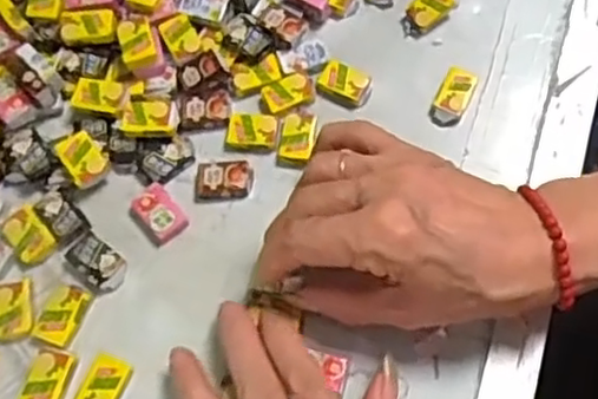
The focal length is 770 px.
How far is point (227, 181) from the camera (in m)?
0.385
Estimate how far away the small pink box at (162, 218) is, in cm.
37.7
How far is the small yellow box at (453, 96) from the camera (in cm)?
40.7
